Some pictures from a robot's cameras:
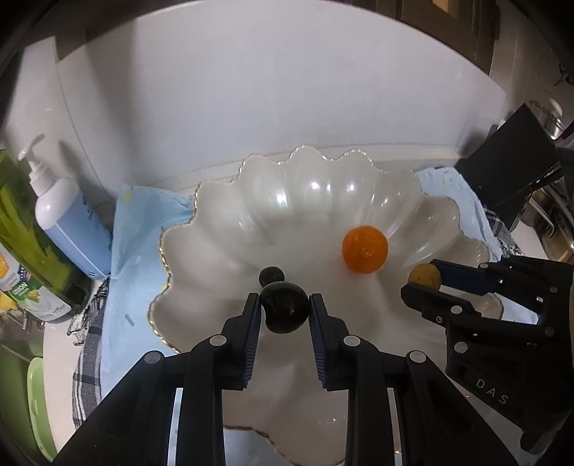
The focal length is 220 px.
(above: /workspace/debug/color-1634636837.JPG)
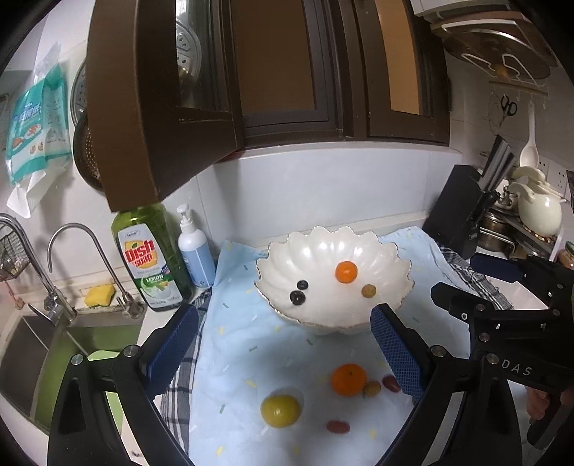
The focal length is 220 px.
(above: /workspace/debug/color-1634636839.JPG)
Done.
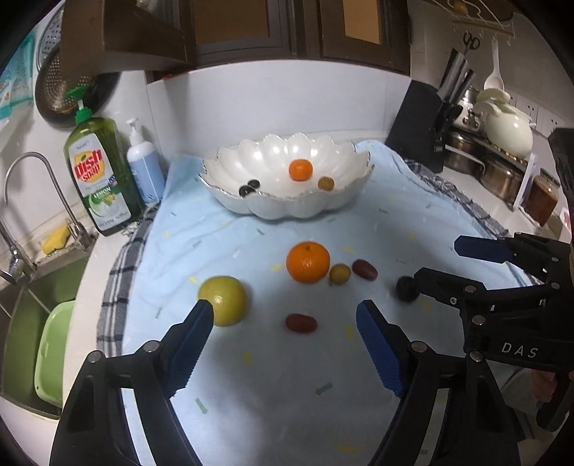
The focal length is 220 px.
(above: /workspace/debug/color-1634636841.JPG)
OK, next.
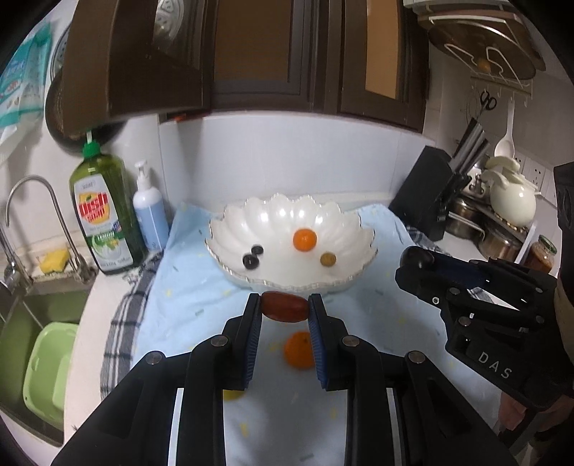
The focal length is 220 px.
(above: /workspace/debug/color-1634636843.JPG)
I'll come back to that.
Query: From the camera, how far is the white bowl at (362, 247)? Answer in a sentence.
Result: In this image, the depth of the white bowl at (362, 247) is roughly 362mm.
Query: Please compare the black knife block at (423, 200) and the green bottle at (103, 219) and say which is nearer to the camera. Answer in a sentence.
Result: Of the black knife block at (423, 200) and the green bottle at (103, 219), the lower depth value goes to the green bottle.
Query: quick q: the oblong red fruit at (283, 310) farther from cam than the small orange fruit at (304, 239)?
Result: no
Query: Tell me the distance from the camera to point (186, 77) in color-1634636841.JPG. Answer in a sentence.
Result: Point (186, 77) in color-1634636841.JPG has a depth from the camera of 309mm.
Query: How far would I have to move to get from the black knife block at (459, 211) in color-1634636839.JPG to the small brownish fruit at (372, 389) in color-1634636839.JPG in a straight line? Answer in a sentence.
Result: The real-world distance between the black knife block at (459, 211) in color-1634636839.JPG and the small brownish fruit at (372, 389) in color-1634636839.JPG is approximately 448mm.
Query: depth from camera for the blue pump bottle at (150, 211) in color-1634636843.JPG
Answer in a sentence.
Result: The photo places the blue pump bottle at (150, 211) in color-1634636843.JPG at a depth of 342mm.
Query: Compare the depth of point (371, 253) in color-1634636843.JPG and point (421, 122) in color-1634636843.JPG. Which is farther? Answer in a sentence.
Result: For point (371, 253) in color-1634636843.JPG versus point (421, 122) in color-1634636843.JPG, the deeper object is point (421, 122) in color-1634636843.JPG.
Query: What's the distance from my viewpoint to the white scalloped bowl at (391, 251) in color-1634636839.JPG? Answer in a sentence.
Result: Looking through the camera, the white scalloped bowl at (391, 251) in color-1634636839.JPG is about 410mm away.
